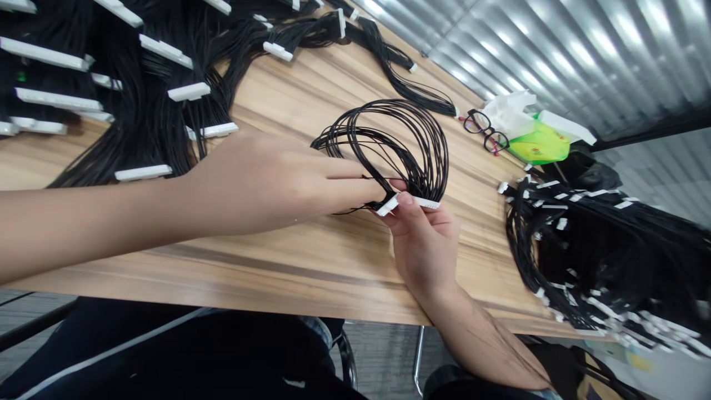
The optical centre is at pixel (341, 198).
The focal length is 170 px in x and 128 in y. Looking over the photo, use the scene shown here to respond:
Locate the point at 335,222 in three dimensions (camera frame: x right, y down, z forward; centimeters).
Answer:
(-0.7, 3.6, 20.1)

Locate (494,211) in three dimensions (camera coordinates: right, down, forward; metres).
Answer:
(0.288, 0.031, 0.329)

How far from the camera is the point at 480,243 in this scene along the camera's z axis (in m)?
0.291

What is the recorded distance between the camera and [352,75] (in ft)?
0.848

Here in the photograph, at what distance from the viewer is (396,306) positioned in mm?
212

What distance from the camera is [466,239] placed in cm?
27.6

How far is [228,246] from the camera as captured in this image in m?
0.155

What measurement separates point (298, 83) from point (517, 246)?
497mm

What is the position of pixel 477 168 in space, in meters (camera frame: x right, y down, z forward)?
(0.262, -0.079, 0.338)

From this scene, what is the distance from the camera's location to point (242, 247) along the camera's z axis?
0.160 meters

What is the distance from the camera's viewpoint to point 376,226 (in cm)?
22.0

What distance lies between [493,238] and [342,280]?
29.5 cm

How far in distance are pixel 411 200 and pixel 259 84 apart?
240mm

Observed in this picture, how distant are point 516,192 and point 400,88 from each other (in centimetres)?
33.9

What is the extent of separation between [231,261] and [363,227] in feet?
0.460

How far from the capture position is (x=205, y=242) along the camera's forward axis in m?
0.150

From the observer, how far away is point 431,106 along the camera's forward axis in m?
0.312
